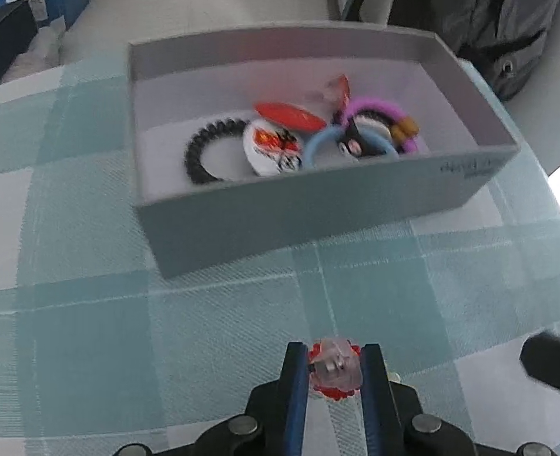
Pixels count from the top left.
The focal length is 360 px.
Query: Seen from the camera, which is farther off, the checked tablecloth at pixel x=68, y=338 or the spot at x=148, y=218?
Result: Farther: the checked tablecloth at pixel x=68, y=338
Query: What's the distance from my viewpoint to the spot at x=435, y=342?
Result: Close to 0.164 m.
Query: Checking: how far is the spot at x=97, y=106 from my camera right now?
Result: Maybe 0.207 m.
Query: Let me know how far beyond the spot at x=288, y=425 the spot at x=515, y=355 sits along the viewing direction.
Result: I'd say 0.088 m.
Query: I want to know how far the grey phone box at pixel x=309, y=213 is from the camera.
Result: Close to 0.151 m.
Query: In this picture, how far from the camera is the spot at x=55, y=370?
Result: 0.133 m, roughly.
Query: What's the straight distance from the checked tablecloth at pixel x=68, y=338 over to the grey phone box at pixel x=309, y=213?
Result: I get 0.124 m.
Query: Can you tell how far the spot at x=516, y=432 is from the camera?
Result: Somewhere near 0.142 m.
